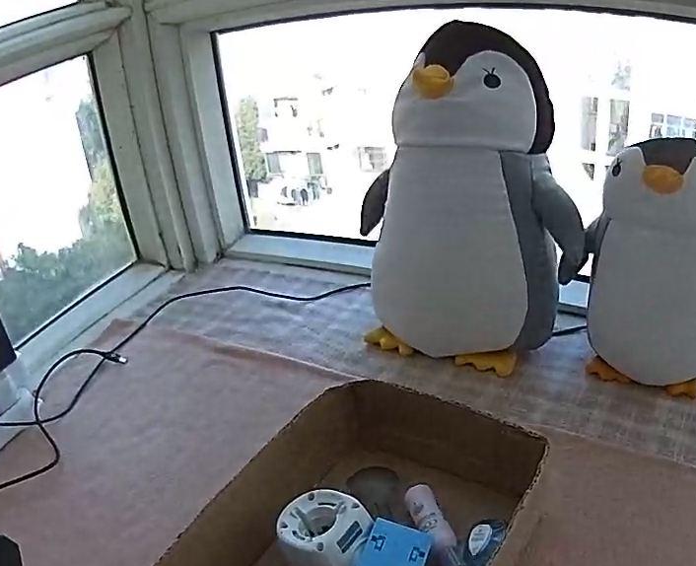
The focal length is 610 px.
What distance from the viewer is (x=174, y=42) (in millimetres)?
712

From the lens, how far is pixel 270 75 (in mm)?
727

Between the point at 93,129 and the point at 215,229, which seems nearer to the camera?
the point at 93,129

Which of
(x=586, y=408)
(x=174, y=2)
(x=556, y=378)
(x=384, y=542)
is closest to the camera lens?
(x=384, y=542)

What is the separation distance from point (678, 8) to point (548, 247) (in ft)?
0.797

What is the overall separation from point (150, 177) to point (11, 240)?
20.1 centimetres

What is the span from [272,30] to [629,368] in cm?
55.3

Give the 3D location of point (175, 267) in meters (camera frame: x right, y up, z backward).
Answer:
(-0.243, 0.030, -0.839)

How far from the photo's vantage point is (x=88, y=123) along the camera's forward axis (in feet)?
2.410

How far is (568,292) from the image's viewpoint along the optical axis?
60.6 centimetres

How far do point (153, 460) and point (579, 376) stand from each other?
1.264 ft

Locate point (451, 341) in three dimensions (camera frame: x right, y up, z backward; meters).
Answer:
(0.093, -0.053, -0.543)

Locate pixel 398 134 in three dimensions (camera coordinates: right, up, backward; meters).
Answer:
(0.039, 0.130, -0.523)

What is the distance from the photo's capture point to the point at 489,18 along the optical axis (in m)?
0.538

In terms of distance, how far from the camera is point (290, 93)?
28.49 inches

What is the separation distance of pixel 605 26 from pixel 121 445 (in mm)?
574

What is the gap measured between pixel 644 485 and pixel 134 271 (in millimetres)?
694

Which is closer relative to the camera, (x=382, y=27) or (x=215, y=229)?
(x=382, y=27)

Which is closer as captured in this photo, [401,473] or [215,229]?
[401,473]

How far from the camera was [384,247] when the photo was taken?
1.844 ft

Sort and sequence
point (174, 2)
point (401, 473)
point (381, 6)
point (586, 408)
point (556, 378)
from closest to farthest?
point (401, 473) < point (586, 408) < point (556, 378) < point (381, 6) < point (174, 2)

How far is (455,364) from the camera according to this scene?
549mm

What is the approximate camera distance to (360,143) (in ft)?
2.309
